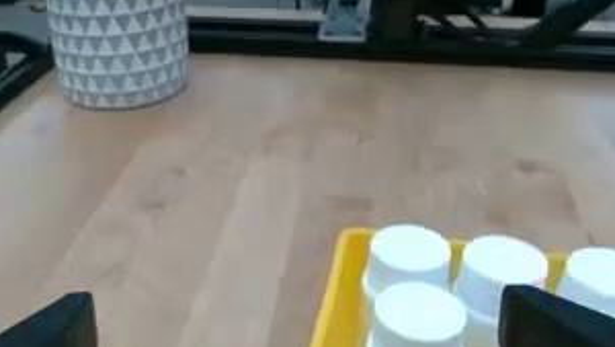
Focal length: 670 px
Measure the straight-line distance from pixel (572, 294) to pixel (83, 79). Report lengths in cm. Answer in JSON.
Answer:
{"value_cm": 46.0}
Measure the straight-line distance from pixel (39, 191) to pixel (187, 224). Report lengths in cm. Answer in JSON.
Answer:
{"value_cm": 12.3}
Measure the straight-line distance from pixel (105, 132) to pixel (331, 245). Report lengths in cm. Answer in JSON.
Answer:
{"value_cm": 24.7}
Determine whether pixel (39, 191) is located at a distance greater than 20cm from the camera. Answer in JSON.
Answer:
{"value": true}
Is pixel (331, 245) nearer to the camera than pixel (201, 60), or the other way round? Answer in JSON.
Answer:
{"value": "pixel (331, 245)"}
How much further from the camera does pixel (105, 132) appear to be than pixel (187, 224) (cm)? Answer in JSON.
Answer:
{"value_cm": 11.8}
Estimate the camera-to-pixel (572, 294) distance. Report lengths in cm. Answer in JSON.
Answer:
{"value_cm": 29.2}
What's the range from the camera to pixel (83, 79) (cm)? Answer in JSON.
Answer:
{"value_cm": 59.5}
